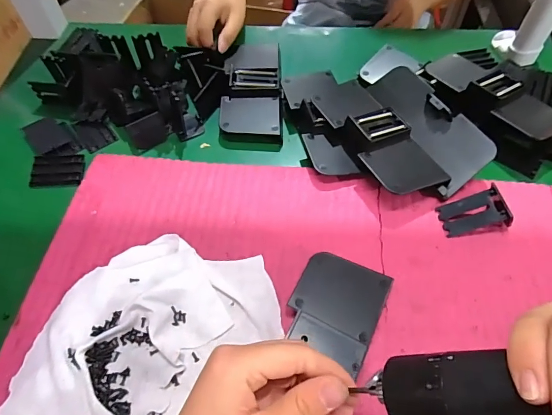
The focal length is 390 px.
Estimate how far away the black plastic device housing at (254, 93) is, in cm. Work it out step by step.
Opposite edges: (248, 44), (249, 140)
Actual span ≈ 12.0 cm
Span in pixels = √((249 − 248)² + (140 − 44)²) = 96 px
Distance from the camera = focal length × actual span / span in pixels = 390 × 12.0 / 96 = 48.8 cm
